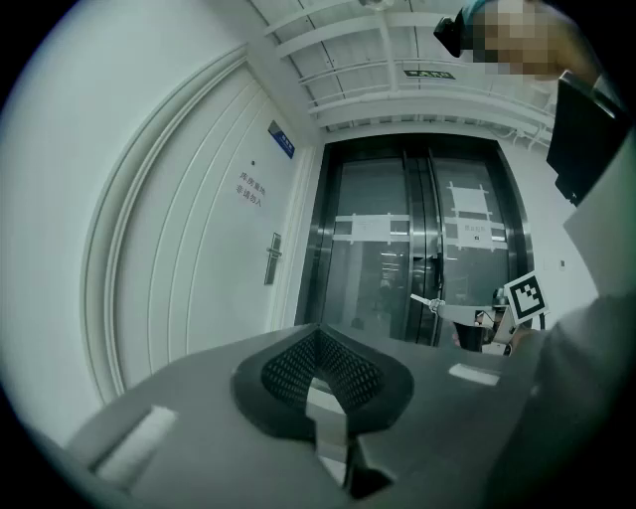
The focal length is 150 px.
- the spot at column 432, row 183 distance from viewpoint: 101.1cm
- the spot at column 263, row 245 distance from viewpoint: 85.5cm
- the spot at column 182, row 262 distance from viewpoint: 45.0cm
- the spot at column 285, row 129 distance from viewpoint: 86.2cm
